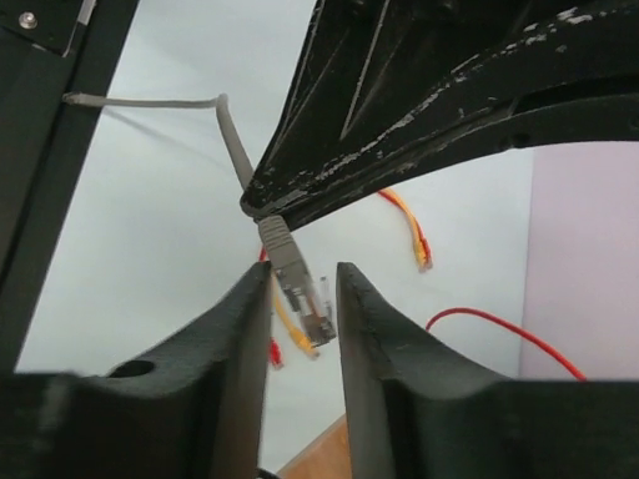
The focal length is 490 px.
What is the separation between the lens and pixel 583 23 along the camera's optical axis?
111mm

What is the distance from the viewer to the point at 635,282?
0.70 metres

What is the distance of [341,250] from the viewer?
0.62 meters

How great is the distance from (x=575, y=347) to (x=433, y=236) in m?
0.28

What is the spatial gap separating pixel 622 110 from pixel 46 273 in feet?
1.45

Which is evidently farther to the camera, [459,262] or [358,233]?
[459,262]

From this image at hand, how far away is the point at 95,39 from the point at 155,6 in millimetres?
90

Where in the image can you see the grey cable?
[227, 145]

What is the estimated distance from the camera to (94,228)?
1.498ft

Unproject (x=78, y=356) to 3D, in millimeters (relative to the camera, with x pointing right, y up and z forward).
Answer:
(-216, -104, 422)

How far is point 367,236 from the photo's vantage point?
25.50 inches

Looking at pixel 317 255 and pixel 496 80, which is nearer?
pixel 496 80

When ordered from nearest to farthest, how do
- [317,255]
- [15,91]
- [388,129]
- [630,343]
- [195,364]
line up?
[195,364] → [388,129] → [15,91] → [317,255] → [630,343]

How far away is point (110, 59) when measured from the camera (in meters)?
0.49

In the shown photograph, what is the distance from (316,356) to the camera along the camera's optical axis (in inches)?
22.00

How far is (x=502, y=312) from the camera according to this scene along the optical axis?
0.77 metres

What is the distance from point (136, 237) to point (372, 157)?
391mm

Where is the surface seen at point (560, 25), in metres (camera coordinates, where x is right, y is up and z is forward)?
(0.054, 0.048, 0.113)
